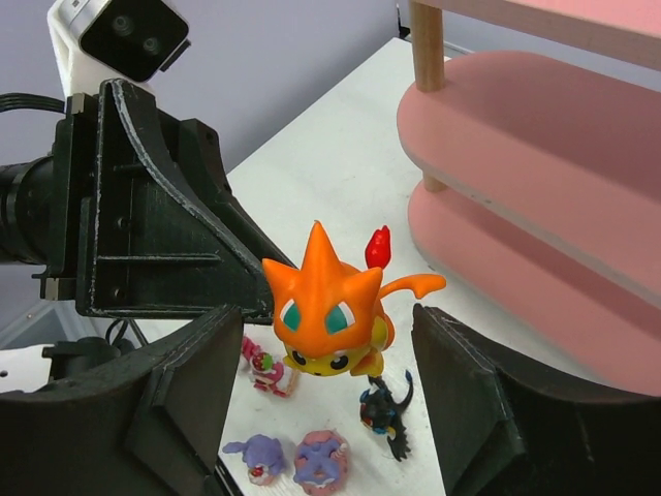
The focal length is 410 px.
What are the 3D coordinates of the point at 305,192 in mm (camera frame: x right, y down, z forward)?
(-37, -87, 656)

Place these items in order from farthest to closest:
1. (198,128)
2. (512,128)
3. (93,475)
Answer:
(512,128) → (198,128) → (93,475)

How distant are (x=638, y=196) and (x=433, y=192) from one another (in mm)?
269

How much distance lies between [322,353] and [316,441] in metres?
0.348

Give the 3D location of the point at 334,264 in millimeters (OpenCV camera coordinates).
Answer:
(2, 6, 133)

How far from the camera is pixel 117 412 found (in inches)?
2.87

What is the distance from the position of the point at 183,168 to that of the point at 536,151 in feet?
0.959

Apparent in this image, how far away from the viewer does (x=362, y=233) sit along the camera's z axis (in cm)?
58.8

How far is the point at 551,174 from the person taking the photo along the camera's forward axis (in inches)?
13.12

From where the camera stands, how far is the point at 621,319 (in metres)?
0.414

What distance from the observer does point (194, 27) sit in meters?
0.596

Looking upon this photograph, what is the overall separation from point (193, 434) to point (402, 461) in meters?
0.384

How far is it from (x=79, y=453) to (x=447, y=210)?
51.7 centimetres

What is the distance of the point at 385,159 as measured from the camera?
25.60 inches

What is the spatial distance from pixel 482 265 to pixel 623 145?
7.68 inches

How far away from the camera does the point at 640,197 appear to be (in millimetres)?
304

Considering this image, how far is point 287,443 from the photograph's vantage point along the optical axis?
46.1 cm

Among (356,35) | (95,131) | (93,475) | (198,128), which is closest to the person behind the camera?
(93,475)

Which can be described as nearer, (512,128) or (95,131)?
(95,131)

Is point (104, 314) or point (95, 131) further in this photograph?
point (95, 131)

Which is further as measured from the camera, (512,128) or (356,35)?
(356,35)

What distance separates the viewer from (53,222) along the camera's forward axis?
0.175 m

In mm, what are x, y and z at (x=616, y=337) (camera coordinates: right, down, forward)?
(292, 92, 408)
